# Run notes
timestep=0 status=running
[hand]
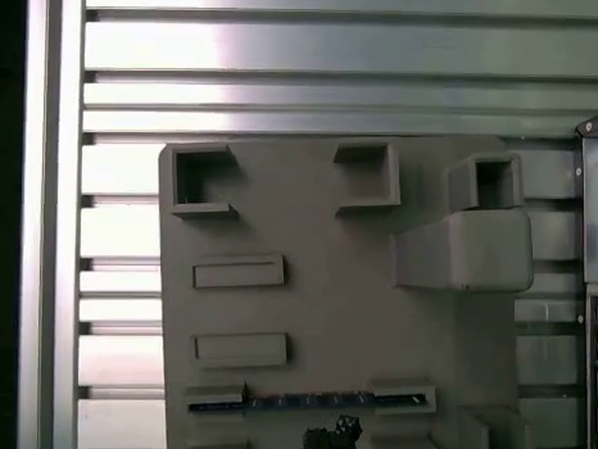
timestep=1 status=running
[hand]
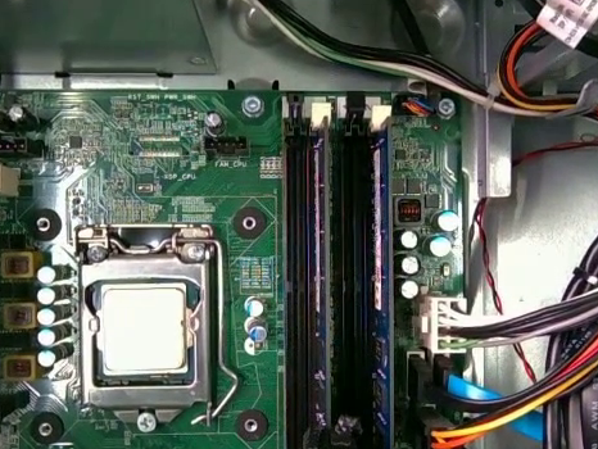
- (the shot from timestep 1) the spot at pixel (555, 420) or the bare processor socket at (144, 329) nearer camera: the spot at pixel (555, 420)
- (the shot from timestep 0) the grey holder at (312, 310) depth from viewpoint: 12.2 inches
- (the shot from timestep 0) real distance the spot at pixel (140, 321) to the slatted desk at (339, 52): 8.4 inches
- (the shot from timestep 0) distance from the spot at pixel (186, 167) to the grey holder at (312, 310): 4.5 inches
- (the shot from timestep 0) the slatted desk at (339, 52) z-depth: 13.1 inches
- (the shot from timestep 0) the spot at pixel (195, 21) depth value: 13.1 inches
